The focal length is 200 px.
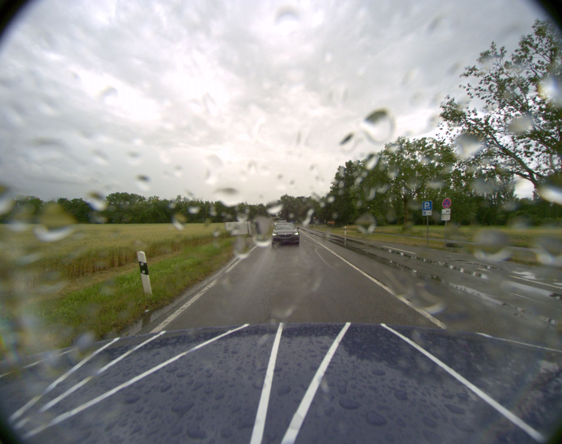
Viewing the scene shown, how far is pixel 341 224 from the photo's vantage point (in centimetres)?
5313

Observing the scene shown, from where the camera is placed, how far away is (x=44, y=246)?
30.8 ft

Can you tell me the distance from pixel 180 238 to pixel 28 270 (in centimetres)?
819

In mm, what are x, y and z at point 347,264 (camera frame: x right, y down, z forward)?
(2428, 1486, 7358)

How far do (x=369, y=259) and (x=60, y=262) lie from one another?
1102 centimetres

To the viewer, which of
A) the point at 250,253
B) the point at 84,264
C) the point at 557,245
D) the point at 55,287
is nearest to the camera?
the point at 55,287

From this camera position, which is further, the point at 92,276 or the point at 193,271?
the point at 92,276

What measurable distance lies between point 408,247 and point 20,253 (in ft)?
61.0

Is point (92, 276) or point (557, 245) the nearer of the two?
point (92, 276)

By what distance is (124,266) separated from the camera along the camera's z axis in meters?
8.78

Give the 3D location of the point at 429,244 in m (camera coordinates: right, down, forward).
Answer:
(11.15, 1.50, 14.90)

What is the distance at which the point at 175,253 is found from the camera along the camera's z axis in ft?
40.8

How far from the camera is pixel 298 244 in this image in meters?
13.6

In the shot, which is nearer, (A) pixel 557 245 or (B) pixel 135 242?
(B) pixel 135 242

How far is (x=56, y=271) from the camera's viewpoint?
631cm

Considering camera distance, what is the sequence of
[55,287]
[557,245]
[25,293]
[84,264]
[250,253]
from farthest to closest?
[557,245], [250,253], [84,264], [55,287], [25,293]

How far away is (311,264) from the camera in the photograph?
7582 millimetres

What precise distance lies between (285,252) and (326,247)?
3120 mm

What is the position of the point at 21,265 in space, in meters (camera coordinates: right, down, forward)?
(-7.16, 1.13, 5.41)

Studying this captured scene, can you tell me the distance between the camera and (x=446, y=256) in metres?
9.38

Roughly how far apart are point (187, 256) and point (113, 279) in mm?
4199

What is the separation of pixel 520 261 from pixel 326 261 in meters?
8.05

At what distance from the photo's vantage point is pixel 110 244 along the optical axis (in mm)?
10223
